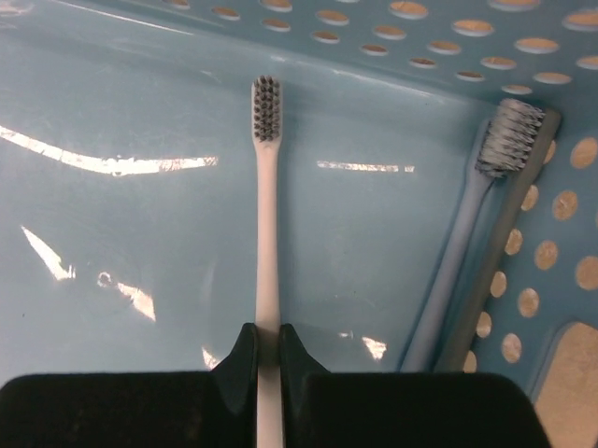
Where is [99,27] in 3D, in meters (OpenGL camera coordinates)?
(-0.067, 0.066, -0.133)

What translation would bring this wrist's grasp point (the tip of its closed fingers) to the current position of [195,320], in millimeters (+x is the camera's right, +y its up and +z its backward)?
(-30, 0, -9)

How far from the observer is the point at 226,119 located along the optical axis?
0.462 ft

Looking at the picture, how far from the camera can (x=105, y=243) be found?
14.8 centimetres

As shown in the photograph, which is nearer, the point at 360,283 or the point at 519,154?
the point at 519,154

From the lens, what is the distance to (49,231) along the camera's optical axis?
0.146m

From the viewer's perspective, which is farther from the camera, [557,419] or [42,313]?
[42,313]

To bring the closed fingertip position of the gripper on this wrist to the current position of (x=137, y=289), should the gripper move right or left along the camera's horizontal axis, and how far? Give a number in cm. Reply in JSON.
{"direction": "left", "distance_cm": 5.2}

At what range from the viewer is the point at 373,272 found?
0.503ft

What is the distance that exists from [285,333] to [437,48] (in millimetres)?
92

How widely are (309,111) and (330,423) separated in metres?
0.118

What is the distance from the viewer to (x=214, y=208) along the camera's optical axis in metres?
0.147

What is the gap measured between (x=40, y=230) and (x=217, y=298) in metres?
0.071

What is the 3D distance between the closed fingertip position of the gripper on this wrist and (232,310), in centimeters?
1.9

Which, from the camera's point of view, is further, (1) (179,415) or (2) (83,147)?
(2) (83,147)

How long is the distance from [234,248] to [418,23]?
0.093 meters

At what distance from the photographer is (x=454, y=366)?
0.476ft

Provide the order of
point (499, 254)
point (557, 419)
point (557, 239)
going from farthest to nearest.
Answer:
point (499, 254) → point (557, 239) → point (557, 419)

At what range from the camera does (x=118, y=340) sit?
155 mm

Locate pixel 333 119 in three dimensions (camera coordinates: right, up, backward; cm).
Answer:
(1.2, 3.6, -14.2)

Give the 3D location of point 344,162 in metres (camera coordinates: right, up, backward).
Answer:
(0.016, 0.022, -0.145)

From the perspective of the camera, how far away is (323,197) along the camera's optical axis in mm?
147

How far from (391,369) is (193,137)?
0.116m

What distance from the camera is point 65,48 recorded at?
134 millimetres

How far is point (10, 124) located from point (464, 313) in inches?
6.90

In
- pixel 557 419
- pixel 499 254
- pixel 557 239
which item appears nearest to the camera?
pixel 557 419
